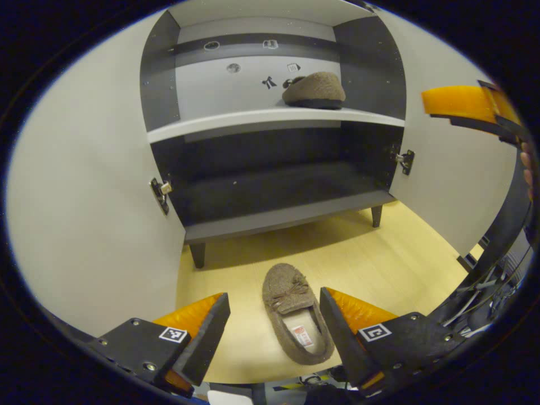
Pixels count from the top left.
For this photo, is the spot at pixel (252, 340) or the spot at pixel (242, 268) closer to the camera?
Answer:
spot at pixel (252, 340)
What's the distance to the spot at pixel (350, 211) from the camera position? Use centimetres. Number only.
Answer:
31.0
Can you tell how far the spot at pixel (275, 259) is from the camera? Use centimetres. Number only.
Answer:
34.7
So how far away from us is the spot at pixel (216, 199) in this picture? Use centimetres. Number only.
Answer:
35.7
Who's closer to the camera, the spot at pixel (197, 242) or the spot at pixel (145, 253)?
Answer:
spot at pixel (145, 253)
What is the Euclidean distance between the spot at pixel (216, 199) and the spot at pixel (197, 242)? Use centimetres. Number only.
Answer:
12.2
